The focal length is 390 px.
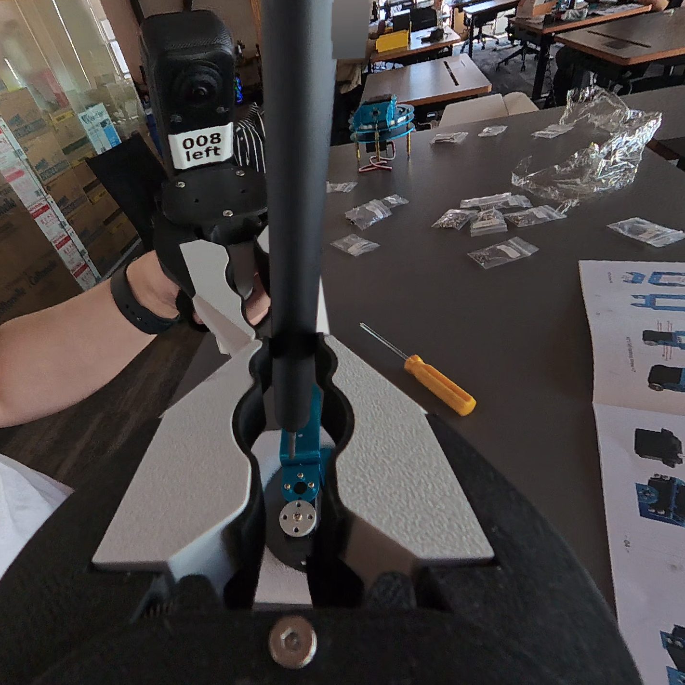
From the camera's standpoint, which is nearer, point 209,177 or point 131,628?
point 131,628

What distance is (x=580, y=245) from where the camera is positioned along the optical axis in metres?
0.475

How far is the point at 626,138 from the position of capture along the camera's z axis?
644 mm

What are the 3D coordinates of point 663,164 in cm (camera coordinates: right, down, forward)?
(42.5, -23.5, 60.1)

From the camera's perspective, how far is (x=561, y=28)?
347.6 cm

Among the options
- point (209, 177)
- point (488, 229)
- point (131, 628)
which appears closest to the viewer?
point (131, 628)

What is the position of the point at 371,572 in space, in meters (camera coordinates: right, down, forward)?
(0.005, 0.043, 0.069)

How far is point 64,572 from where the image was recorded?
2.14 inches

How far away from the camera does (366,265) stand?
505mm

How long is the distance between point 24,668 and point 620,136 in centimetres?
81.7

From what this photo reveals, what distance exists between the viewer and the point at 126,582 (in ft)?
0.178

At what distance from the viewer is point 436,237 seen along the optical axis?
53.7 centimetres

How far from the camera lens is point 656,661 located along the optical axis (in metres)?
0.189

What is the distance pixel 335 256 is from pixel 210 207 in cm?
30.3

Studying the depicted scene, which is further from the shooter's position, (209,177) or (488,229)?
(488,229)

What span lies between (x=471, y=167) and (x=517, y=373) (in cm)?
48.9

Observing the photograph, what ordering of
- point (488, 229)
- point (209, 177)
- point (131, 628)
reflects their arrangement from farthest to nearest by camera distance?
1. point (488, 229)
2. point (209, 177)
3. point (131, 628)

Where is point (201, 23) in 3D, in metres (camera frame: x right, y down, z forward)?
(-0.069, -0.151, 0.191)

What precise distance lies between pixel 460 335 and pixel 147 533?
1.158 feet

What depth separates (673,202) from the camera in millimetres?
519

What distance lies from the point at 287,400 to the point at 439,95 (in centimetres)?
280.1

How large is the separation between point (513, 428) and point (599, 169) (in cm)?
45.7
